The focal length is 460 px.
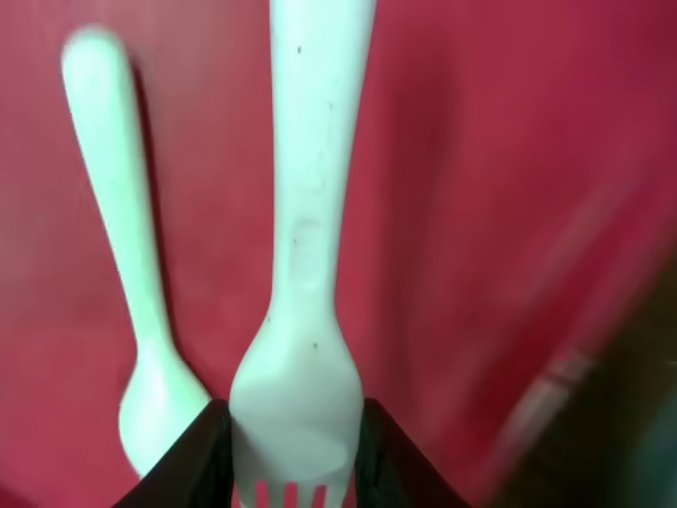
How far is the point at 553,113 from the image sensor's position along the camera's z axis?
0.510 ft

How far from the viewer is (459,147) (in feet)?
0.508

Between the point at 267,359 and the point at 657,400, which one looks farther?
the point at 657,400

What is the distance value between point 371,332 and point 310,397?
78 mm

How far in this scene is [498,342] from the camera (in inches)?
6.40

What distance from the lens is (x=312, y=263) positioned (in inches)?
3.27

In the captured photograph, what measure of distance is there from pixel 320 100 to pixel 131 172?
0.092 meters

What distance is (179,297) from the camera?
154mm

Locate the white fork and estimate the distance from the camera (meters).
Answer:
[312, 212], 0.082 meters

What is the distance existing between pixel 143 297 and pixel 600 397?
16.0 cm

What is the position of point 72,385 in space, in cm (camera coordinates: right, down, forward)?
(-9.6, 4.8, 15.6)

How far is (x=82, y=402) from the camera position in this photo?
0.156m

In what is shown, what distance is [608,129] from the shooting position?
157mm

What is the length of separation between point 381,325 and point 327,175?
89 mm

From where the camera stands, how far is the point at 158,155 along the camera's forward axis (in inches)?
5.86

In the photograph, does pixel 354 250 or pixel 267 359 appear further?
pixel 354 250

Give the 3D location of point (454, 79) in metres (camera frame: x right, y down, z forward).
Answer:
(0.037, -0.057, 0.152)

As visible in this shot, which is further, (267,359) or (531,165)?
(531,165)
